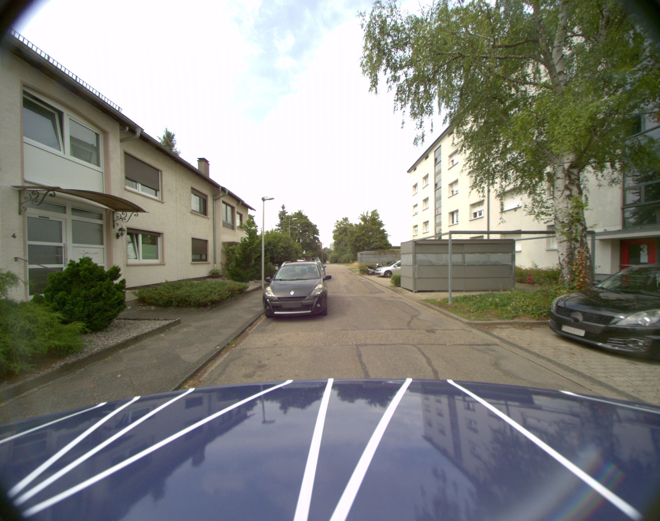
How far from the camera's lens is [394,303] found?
891cm

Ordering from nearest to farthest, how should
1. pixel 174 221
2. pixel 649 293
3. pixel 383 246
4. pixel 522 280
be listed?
pixel 649 293 < pixel 174 221 < pixel 522 280 < pixel 383 246

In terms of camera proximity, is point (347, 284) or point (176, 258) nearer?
point (176, 258)

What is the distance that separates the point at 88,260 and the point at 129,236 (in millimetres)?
2775

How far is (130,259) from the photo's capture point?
29.3 feet

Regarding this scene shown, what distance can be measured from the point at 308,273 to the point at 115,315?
190 inches

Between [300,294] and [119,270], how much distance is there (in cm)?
630

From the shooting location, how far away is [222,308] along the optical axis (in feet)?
24.3

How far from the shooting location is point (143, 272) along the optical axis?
365 inches

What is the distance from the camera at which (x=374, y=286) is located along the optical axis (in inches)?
559

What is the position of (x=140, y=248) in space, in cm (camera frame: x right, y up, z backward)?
(-918, 71, -1114)

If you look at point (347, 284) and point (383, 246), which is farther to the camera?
point (383, 246)

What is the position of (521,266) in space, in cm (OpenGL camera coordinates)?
(1172, -20, -1424)

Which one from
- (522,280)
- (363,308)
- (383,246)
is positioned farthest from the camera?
(383,246)

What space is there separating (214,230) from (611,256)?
2012 cm

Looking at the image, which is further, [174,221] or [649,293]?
[174,221]

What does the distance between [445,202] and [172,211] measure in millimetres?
23025

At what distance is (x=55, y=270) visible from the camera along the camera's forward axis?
5.78 m

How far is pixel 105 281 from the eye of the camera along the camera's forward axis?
412 centimetres

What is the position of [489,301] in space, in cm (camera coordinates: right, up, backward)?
(478, -117, -703)

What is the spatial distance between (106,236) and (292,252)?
62.8 ft

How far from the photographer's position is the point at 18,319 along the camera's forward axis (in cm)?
296

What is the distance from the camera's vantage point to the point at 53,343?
9.95 feet
